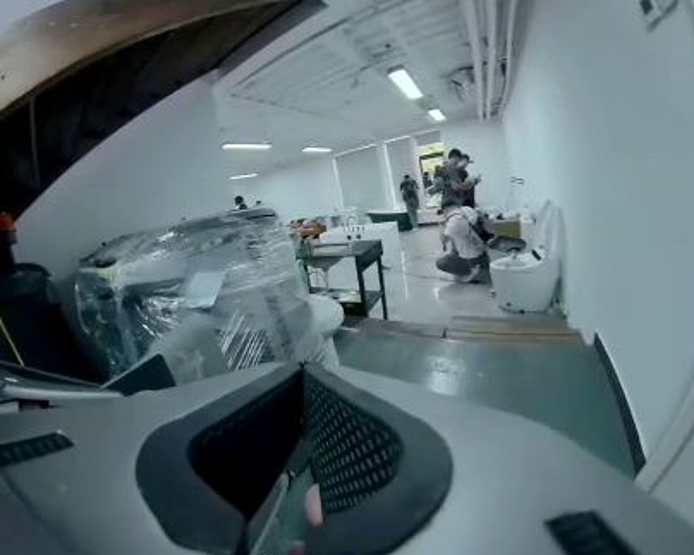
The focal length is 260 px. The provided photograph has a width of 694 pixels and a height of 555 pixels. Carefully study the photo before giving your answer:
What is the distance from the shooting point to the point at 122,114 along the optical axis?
1.048 m

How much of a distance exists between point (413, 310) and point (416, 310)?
39 millimetres

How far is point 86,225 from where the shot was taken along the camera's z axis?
3.522 feet

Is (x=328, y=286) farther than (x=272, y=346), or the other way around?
(x=328, y=286)

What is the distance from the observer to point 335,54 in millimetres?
2031

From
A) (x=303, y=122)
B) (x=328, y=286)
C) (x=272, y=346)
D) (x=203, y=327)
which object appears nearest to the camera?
(x=203, y=327)

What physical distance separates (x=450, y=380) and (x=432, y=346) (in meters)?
0.349

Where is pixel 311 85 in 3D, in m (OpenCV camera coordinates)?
(-0.369, -2.385, 2.673)

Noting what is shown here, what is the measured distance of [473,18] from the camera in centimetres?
131.0

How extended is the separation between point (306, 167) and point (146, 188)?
3464 millimetres

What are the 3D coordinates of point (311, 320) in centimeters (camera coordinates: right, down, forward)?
(-14.0, 17.6, 105.4)

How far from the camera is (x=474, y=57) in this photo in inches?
79.87

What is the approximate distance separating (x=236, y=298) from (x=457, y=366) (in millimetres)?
1345

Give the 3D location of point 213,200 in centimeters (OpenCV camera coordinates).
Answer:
(-113.6, -64.7, 196.3)

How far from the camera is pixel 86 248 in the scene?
109.3cm

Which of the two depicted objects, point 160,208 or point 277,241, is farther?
point 160,208

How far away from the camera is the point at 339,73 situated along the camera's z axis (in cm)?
247.5

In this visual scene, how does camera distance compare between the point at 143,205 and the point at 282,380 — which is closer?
the point at 282,380

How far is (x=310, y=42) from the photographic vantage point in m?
1.524

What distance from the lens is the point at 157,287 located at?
1.668ft

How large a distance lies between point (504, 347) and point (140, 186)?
8.674ft

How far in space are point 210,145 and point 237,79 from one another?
72.0 cm

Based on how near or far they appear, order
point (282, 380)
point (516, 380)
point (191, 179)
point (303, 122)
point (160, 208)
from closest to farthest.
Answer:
point (282, 380), point (516, 380), point (160, 208), point (191, 179), point (303, 122)
